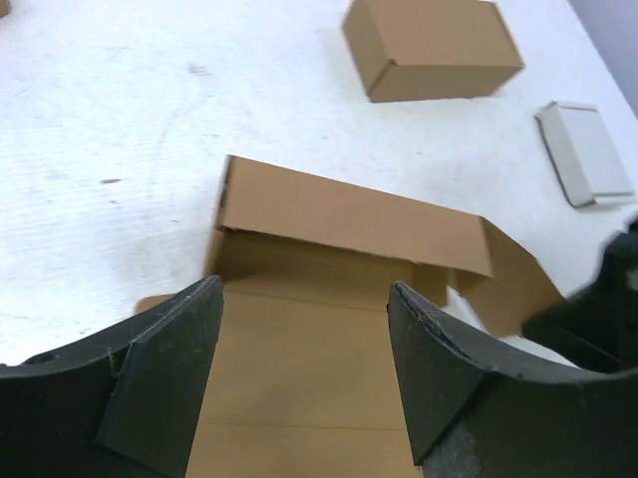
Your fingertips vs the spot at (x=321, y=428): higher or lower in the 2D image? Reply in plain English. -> The fingertips are higher in the 2D image.
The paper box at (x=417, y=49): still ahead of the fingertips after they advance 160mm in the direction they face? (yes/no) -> Yes
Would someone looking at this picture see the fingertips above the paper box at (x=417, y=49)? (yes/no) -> No.
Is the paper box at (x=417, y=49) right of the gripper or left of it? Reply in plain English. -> Relative to my fingers, the paper box at (x=417, y=49) is on my right.
